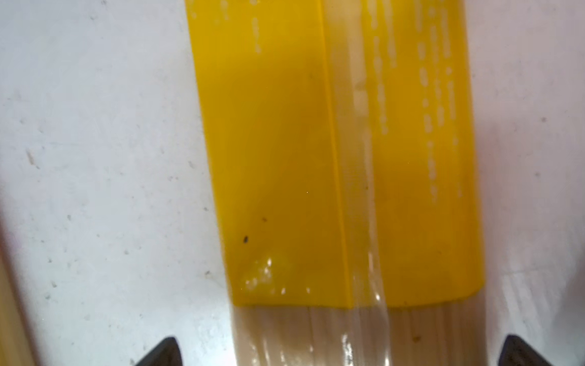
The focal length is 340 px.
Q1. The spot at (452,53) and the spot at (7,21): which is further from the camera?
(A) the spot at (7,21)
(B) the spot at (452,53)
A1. A

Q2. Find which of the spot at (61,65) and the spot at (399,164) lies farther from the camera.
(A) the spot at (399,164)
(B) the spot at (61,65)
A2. B

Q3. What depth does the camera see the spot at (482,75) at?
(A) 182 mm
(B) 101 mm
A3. B

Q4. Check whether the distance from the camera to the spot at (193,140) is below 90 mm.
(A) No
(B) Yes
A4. A

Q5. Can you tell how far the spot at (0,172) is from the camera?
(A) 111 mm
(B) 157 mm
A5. B

